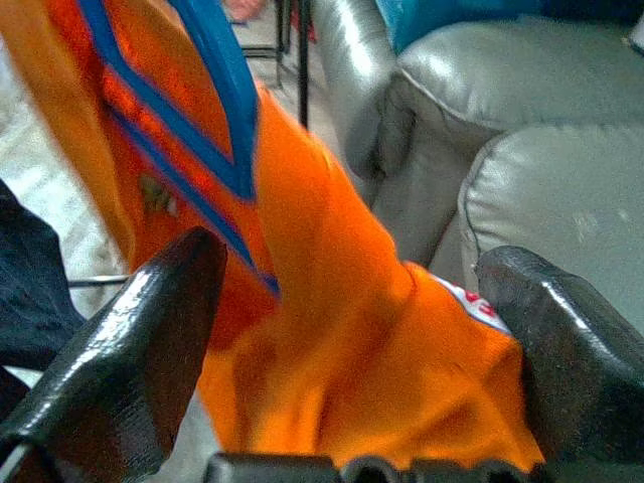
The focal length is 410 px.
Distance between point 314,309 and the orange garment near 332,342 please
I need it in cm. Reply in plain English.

The straight-line distance between point 314,309 and the orange garment near 332,342 is 0.9 centimeters.

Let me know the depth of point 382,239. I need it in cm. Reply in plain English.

Point 382,239 has a depth from the camera of 8.5 centimeters.

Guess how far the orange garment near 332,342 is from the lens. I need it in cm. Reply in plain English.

The distance between the lens and the orange garment near 332,342 is 8.7 centimeters.

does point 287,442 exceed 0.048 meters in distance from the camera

yes

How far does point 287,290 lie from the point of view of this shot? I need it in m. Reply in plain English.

The range from the camera to point 287,290 is 0.085 meters.

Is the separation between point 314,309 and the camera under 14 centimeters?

yes

